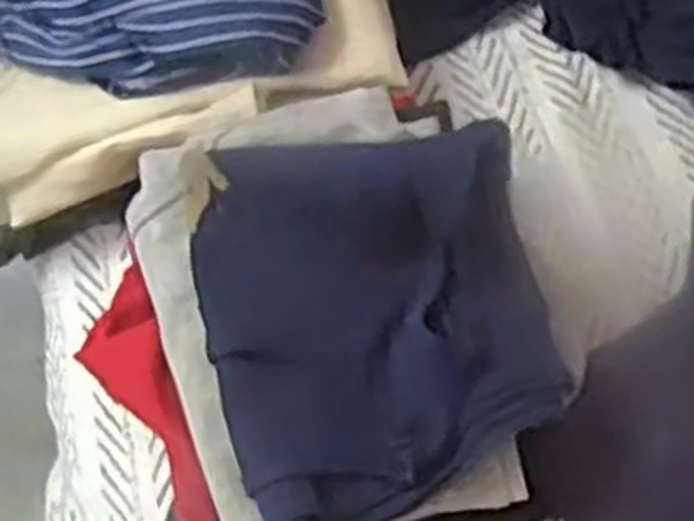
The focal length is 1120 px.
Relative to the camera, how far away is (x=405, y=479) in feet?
1.528

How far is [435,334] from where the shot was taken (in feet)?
1.563

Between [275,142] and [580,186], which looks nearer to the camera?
[275,142]

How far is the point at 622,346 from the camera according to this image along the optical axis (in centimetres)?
53.2

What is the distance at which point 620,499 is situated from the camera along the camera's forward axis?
1.690ft

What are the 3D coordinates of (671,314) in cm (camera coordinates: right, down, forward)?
(15.3, 2.5, 53.5)

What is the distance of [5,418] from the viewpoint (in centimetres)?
92.9

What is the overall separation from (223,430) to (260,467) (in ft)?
0.081

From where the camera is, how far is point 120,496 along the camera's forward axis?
1.826 feet

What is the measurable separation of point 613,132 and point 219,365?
27.4 cm

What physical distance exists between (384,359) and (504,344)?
5.1 centimetres

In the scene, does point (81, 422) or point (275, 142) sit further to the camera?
point (81, 422)

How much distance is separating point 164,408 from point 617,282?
238 millimetres

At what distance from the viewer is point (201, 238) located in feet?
1.692

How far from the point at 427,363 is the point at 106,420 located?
0.194 meters

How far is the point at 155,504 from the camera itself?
0.543m

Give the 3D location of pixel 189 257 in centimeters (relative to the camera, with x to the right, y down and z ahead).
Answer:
(-7.3, -0.2, 51.5)

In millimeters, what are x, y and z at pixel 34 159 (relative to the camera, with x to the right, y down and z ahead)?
(-162, -52, 575)

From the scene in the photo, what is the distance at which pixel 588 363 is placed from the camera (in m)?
0.531

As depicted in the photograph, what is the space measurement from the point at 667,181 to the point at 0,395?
0.585 meters
